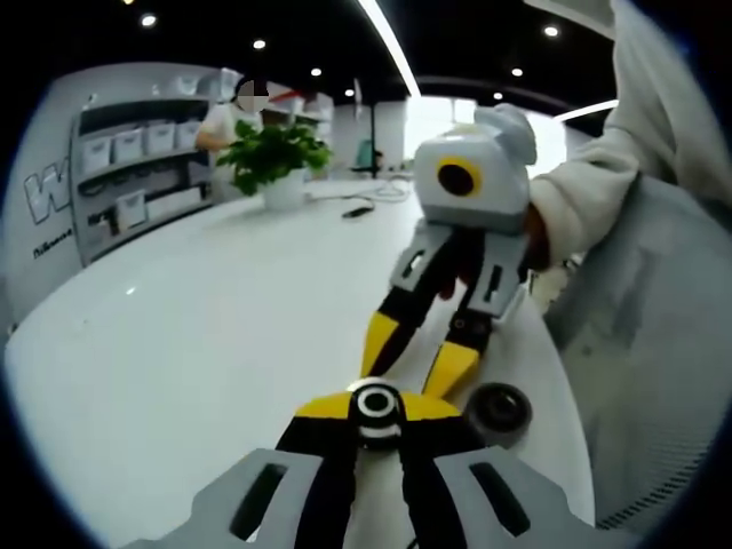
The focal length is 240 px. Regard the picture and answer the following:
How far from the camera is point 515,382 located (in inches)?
5.74

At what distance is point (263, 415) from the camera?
0.413ft

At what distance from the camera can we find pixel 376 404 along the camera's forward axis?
12.1 centimetres

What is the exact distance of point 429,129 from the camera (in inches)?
173.63

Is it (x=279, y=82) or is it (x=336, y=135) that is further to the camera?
(x=336, y=135)

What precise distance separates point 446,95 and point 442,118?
59.4 cm

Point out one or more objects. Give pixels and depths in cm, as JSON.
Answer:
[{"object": "wheel", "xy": [376, 404], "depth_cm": 12.1}]

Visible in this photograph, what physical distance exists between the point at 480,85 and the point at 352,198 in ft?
15.269

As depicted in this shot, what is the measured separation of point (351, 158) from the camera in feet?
15.860

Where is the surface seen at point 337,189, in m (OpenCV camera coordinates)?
(-0.177, -0.463, 1.161)

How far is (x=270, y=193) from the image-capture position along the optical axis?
675 millimetres

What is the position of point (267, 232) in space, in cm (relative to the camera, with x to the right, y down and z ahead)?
(-23.3, -10.6, 49.3)

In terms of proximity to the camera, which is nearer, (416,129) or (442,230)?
(442,230)

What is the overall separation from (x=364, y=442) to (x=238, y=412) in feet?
0.280

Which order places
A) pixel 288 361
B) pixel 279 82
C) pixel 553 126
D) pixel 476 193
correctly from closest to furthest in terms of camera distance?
1. pixel 476 193
2. pixel 288 361
3. pixel 279 82
4. pixel 553 126

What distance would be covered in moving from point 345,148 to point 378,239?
5257 millimetres

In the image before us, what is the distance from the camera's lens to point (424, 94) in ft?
13.362

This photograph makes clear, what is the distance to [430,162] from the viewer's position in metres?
0.131
